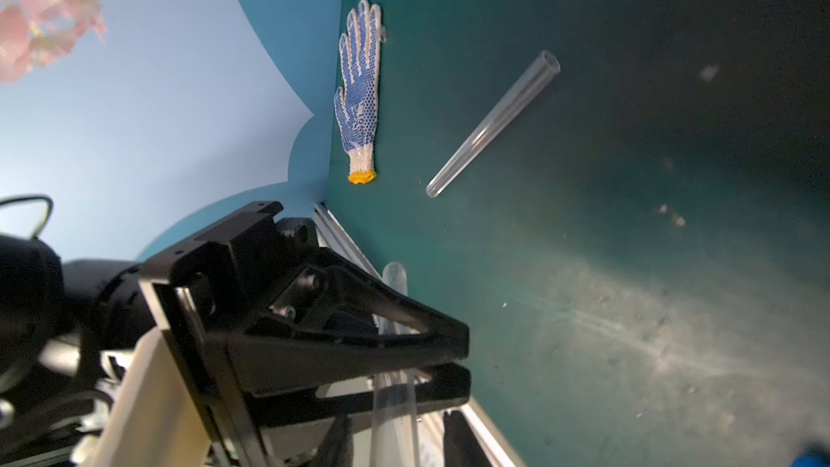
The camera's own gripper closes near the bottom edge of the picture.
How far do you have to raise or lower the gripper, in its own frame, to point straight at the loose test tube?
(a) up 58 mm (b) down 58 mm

(a)

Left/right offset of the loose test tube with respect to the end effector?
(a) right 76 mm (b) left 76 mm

(a)

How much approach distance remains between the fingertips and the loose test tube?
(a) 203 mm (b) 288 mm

(a)

